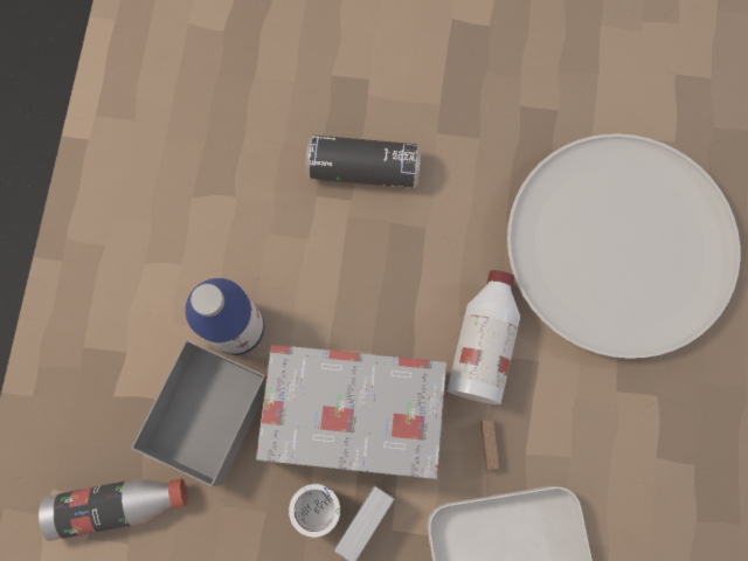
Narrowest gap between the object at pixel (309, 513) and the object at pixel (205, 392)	82 mm
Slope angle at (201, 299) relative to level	0°
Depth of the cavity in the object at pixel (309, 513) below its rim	49 mm
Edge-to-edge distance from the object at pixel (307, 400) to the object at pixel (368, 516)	14 mm
